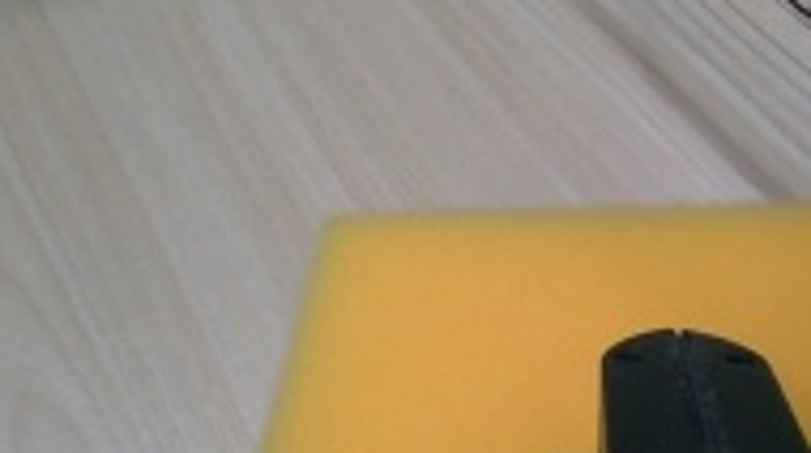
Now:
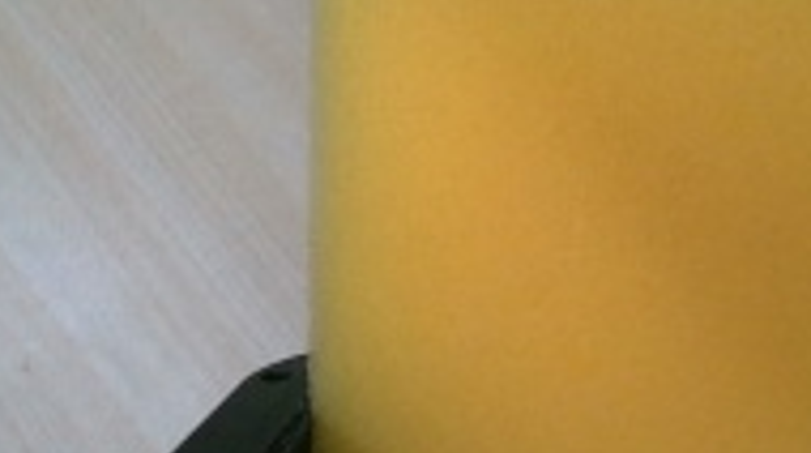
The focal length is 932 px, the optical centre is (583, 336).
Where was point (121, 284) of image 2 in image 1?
out of view
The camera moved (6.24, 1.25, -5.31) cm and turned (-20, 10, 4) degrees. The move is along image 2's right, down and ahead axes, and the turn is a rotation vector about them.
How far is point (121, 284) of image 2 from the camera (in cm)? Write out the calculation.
In image 1: out of view, so can't triangulate
Estimated depth ~ 21.0 cm
